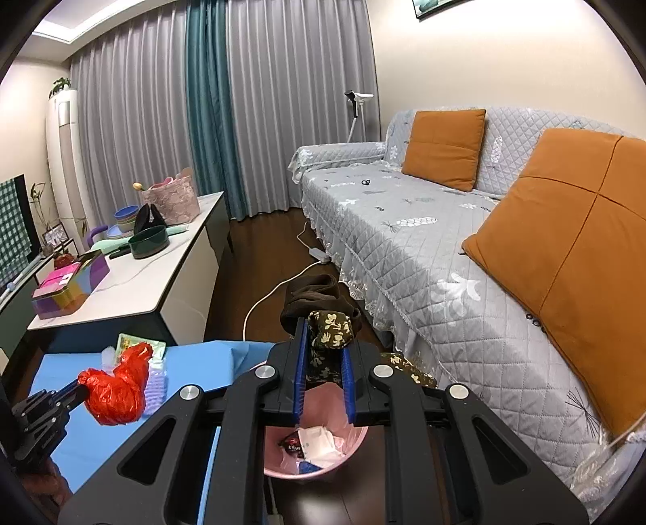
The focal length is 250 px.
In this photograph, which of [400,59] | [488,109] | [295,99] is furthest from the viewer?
[295,99]

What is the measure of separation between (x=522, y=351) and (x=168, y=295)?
66.7cm

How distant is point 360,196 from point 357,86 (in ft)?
5.476

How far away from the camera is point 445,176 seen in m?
0.992

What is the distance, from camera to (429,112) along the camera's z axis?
1063mm

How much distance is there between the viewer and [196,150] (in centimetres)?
177.9

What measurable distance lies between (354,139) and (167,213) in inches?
69.03

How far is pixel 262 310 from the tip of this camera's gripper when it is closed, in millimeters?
951

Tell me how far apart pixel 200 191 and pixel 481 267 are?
2.188m

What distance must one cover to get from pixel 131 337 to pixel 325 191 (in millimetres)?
939

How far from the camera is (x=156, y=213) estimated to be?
733 mm

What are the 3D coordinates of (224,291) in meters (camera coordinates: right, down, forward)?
(-0.498, 0.134, 1.180)

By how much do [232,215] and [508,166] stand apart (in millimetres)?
2112

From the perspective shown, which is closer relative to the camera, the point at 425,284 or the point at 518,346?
the point at 518,346

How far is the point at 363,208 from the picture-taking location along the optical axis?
783mm

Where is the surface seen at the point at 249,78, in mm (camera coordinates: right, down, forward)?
(-628, -1603, 1616)

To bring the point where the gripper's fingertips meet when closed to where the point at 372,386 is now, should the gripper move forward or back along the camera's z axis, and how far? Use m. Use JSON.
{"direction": "back", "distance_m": 0.057}

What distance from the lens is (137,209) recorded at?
2.642 feet

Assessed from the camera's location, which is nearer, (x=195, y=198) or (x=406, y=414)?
(x=406, y=414)

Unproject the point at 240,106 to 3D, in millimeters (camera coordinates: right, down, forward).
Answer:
(-702, -1347, 1717)

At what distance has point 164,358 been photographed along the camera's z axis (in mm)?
410

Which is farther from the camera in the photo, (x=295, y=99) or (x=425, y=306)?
(x=295, y=99)

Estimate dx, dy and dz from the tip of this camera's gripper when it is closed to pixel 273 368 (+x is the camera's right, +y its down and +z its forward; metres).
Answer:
(-0.018, -0.001, -0.051)

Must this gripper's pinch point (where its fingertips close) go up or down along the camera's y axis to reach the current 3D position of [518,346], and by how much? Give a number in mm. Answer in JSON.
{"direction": "down", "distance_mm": 74}

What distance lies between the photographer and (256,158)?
1991 millimetres

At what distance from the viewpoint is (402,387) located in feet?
0.218

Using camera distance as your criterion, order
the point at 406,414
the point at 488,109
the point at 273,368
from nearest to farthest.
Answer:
the point at 406,414 < the point at 273,368 < the point at 488,109
